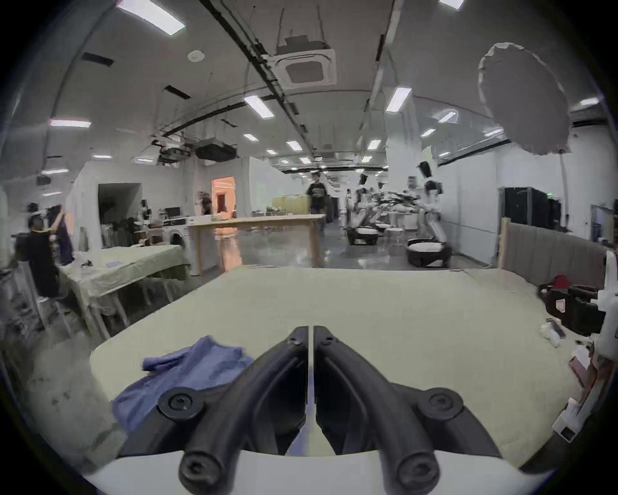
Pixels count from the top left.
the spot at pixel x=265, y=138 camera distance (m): 6.9
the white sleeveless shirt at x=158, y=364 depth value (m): No white sleeveless shirt in view
